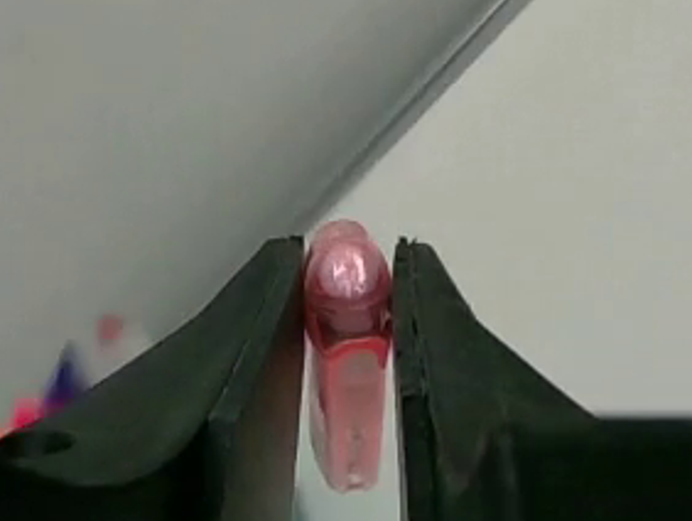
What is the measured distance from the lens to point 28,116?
1.956 ft

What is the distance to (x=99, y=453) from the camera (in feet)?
0.242

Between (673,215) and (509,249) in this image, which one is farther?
(509,249)

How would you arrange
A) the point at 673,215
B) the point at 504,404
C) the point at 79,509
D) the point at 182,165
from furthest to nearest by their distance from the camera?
the point at 182,165
the point at 673,215
the point at 504,404
the point at 79,509

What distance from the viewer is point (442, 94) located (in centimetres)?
60.8

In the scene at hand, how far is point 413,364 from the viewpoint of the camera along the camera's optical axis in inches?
3.83

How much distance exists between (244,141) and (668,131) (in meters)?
0.297

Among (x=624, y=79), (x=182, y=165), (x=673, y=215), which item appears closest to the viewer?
(x=673, y=215)

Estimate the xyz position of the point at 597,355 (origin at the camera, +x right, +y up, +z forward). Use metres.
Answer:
(0.120, -0.044, 0.461)

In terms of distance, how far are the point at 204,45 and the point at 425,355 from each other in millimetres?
540

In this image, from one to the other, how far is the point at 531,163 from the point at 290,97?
0.636 ft

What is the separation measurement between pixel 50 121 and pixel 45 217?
72 millimetres

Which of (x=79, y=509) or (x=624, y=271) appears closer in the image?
(x=79, y=509)

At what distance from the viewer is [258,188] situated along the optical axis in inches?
27.24

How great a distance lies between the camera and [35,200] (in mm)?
634

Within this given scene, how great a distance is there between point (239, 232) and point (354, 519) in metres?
0.263

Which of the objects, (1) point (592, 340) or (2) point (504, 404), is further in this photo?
(1) point (592, 340)

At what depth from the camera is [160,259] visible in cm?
69.9

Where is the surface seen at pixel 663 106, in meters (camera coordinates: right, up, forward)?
(0.167, 0.081, 0.494)

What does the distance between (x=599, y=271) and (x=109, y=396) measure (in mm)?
417

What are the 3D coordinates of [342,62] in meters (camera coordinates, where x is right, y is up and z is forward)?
(-0.002, 0.136, 0.653)

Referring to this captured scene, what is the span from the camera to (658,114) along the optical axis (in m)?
0.495

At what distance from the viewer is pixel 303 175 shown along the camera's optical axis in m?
0.699
